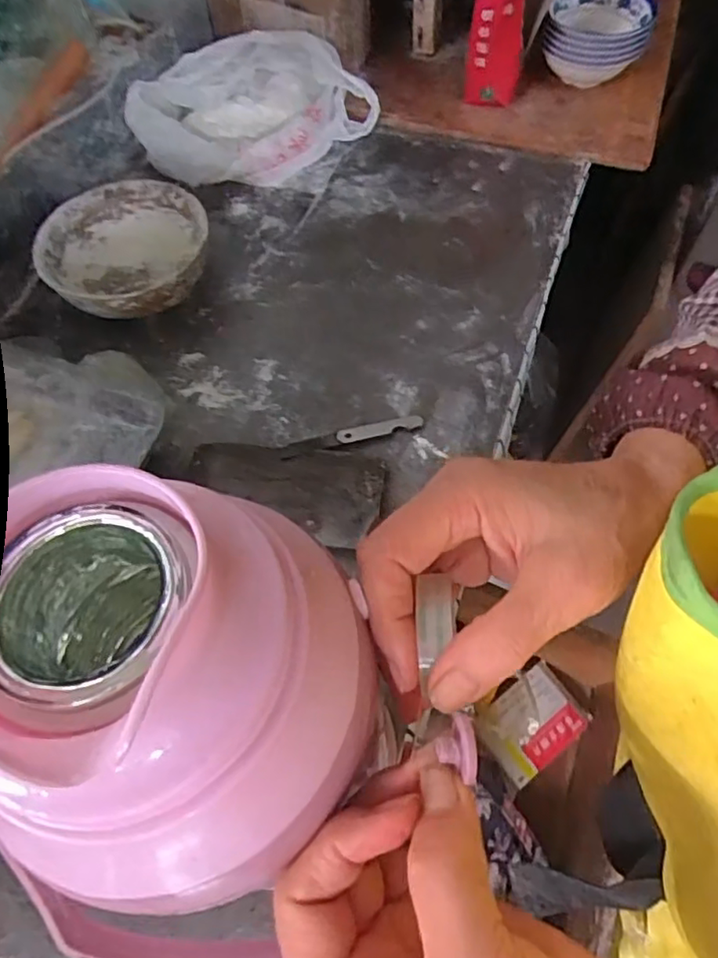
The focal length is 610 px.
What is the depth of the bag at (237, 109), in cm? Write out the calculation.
Edge pixels: (124, 107), (380, 107)
True span: about 35.0 cm
Span in the image = 380 - 124 = 256 px
Distance from the camera = focal length * true span / span in the image = 610 * 35.0 / 256 = 83.4 cm
